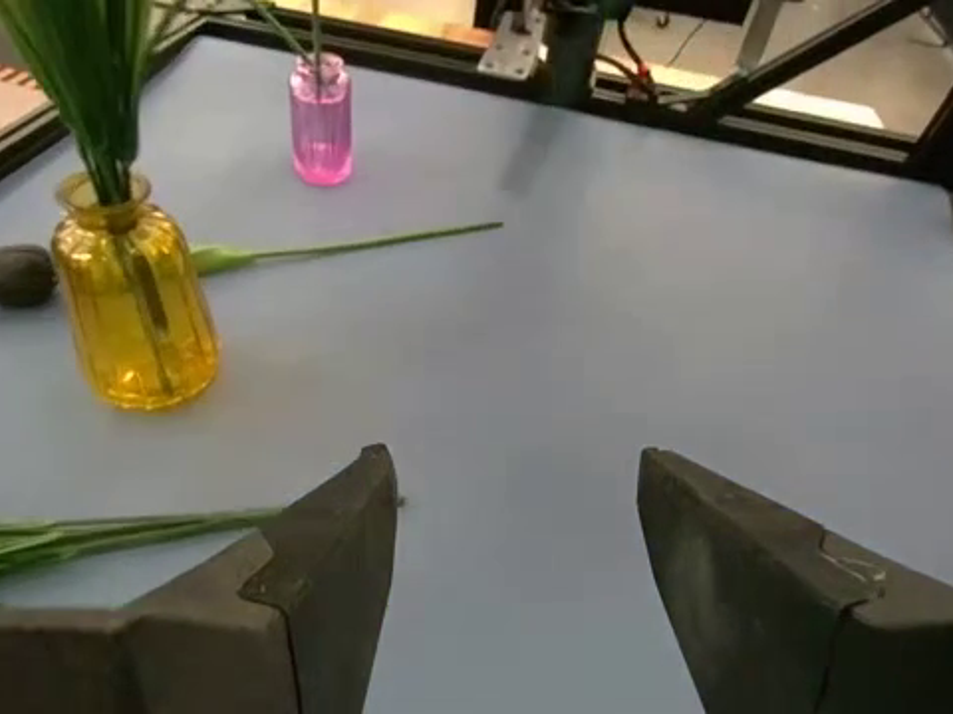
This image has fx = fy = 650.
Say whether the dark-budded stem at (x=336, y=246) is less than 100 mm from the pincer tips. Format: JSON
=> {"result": false}
